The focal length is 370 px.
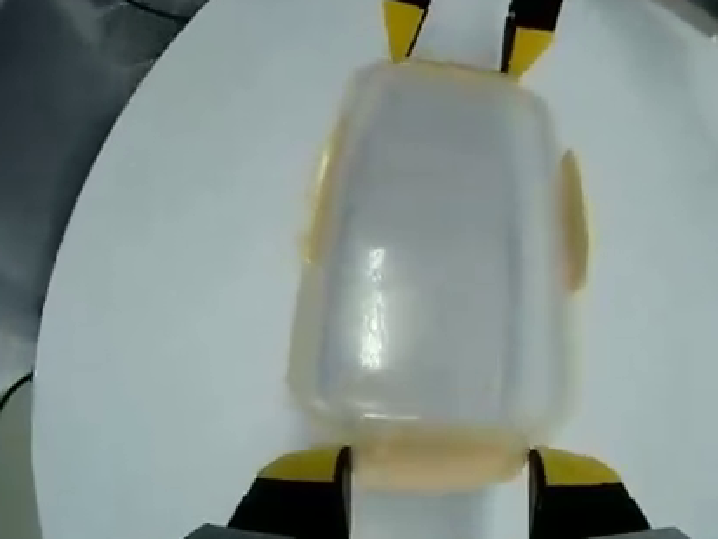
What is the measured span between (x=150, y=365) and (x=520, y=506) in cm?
23.6

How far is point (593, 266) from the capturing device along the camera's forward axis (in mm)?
209

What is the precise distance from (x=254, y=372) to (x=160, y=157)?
17.9 centimetres

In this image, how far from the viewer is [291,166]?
0.779 ft

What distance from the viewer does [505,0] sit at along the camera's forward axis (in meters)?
0.317

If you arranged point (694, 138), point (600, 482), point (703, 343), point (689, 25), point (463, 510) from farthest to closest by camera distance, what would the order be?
1. point (689, 25)
2. point (694, 138)
3. point (703, 343)
4. point (463, 510)
5. point (600, 482)

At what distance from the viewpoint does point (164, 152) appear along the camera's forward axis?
24.8 centimetres

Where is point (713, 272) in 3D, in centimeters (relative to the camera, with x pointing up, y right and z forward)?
(0.3, 29.8, 20.5)

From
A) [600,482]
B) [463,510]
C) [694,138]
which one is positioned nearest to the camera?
[600,482]

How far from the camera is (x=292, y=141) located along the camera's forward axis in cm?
24.4

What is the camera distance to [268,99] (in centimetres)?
25.9

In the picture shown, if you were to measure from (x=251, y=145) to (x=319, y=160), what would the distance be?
0.054 m

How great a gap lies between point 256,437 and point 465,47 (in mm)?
340

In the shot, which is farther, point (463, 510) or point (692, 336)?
point (692, 336)

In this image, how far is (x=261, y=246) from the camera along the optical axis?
219 millimetres

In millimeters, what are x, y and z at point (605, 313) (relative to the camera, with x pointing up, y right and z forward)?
(-28, 158, 198)

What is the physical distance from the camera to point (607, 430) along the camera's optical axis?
0.174 m

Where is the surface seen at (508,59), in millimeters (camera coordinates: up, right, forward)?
(118, 76, 167)

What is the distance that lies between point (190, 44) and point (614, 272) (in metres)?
0.429

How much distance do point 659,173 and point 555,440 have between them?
251 mm

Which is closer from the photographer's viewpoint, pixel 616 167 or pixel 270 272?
pixel 270 272

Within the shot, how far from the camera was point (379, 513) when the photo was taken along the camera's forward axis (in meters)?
0.168
